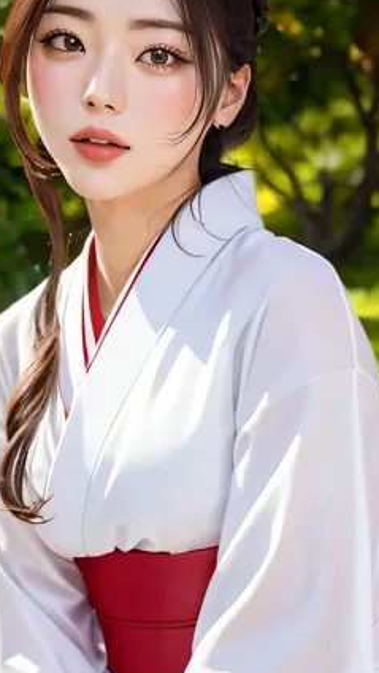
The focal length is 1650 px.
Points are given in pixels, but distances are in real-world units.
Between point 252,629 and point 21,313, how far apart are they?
0.63m

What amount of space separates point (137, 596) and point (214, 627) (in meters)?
0.18

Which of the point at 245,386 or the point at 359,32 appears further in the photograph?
the point at 359,32

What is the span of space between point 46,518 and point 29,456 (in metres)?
0.10

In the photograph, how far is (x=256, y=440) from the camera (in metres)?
1.89

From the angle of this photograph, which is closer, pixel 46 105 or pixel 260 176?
pixel 46 105

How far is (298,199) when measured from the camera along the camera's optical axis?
9.24m

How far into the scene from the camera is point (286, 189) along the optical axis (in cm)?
1034

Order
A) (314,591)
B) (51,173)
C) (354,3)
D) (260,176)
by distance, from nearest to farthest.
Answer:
(314,591) → (51,173) → (354,3) → (260,176)

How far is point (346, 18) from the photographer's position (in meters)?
7.80

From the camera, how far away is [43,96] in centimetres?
205

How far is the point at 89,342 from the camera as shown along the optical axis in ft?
7.04

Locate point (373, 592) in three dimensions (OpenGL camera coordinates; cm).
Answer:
(22, -31, -196)

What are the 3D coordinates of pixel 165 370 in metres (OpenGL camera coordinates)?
(-0.03, -0.04, -2.00)

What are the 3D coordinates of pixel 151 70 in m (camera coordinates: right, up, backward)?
(-0.05, 0.32, -2.03)

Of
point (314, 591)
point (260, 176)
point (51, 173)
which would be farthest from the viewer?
point (260, 176)

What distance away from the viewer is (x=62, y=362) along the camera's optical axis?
216cm

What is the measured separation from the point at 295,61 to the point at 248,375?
20.7ft

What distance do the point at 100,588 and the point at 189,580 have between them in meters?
0.13

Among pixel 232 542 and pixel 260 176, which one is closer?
pixel 232 542

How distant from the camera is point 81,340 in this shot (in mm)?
2154

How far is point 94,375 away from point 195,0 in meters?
0.47

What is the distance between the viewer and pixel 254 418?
189 centimetres
